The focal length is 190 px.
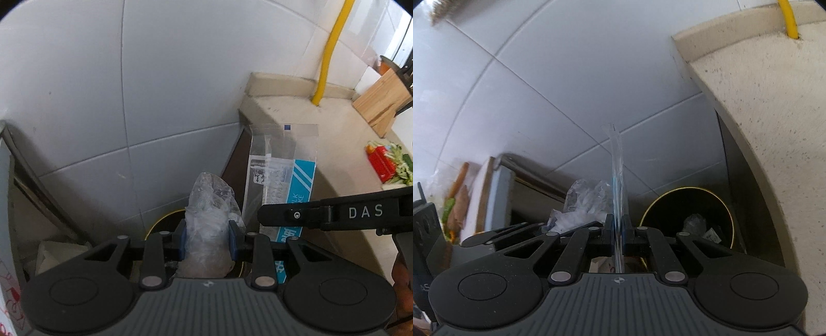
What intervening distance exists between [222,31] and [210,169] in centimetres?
32.3

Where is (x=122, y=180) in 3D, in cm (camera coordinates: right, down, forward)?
(-16.4, 0.5, 33.7)

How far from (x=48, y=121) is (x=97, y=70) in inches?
3.50

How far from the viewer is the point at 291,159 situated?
15.8 cm

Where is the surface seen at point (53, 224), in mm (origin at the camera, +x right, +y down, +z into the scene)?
(-293, 86, 267)

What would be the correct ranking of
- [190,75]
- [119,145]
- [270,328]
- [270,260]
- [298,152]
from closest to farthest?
[270,328], [270,260], [298,152], [190,75], [119,145]

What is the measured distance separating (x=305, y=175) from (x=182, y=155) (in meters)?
0.267

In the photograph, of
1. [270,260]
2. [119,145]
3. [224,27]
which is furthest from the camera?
[119,145]

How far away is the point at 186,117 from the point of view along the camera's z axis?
30.0 cm

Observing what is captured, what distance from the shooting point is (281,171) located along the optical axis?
161 mm

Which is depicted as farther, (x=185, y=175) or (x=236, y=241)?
(x=185, y=175)

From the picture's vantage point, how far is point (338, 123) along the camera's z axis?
0.359m

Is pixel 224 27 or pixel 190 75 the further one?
pixel 190 75

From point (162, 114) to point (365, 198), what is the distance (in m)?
0.269

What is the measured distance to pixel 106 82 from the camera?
0.181 metres

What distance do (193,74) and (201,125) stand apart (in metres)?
0.108

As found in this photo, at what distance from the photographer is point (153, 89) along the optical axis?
0.743 ft

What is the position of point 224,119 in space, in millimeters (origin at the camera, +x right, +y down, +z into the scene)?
(31, -110, 353)

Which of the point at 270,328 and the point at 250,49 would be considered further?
the point at 250,49

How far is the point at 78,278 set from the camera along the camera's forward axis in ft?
0.175

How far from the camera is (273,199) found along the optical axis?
16.3cm

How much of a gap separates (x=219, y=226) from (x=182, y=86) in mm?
203

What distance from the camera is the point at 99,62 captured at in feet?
0.513
